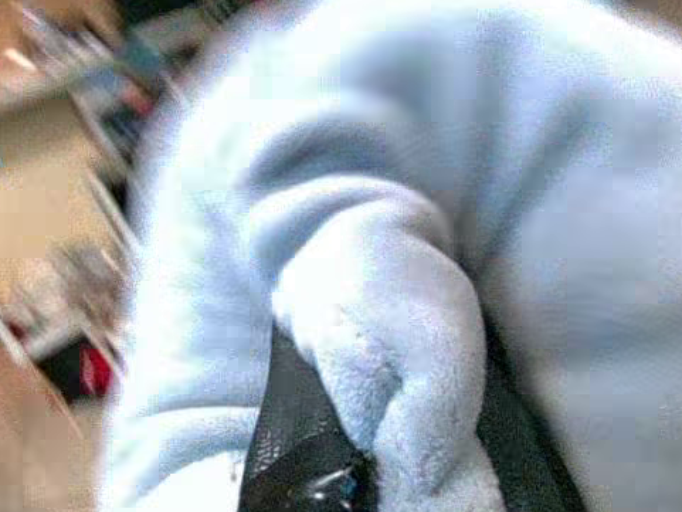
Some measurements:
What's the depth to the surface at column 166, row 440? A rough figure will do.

Approx. 0.10 metres

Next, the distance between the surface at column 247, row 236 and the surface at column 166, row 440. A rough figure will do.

Approx. 0.04 metres

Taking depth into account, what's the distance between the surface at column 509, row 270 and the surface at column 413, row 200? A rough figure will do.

Approx. 0.02 metres

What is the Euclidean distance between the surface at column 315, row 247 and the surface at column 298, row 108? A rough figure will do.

Approx. 0.03 metres

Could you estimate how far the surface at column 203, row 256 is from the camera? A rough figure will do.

Approx. 0.10 metres

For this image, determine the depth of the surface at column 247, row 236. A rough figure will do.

Approx. 0.09 metres

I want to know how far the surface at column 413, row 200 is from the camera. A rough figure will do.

Approx. 0.07 metres

